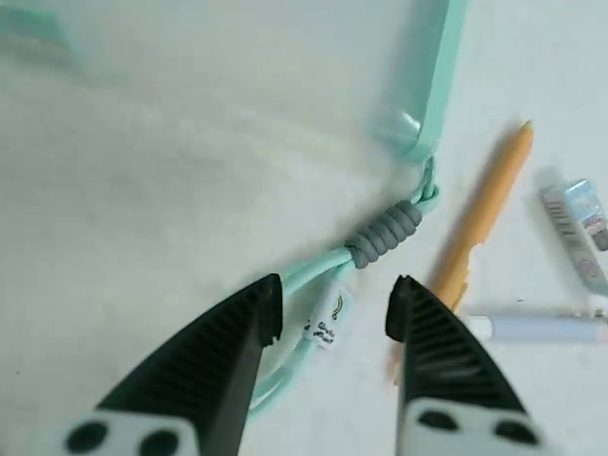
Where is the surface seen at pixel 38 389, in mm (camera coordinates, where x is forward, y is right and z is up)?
(188, -114, -69)

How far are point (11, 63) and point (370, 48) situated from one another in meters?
0.16

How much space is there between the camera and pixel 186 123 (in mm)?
198

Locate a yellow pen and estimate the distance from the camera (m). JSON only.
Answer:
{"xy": [481, 222], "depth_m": 0.215}

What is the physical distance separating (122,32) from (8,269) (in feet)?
0.38

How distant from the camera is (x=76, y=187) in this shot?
0.626 ft

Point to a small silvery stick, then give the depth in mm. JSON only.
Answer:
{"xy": [582, 232], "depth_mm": 219}

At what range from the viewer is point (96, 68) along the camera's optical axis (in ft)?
0.63

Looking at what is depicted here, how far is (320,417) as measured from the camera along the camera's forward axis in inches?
8.17

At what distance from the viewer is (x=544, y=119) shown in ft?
0.74

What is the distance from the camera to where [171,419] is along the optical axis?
0.256ft

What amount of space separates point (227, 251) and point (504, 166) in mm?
140

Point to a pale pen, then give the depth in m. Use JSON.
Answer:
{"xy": [539, 328], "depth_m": 0.219}

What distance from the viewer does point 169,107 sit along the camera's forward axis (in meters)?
0.20

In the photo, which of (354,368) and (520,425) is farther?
(354,368)

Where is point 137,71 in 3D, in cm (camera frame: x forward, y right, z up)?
(19.5, -7.4, 7.0)

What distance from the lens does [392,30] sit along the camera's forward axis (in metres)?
0.21

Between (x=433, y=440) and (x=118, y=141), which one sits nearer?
(x=433, y=440)

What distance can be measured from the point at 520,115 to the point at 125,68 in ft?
0.63
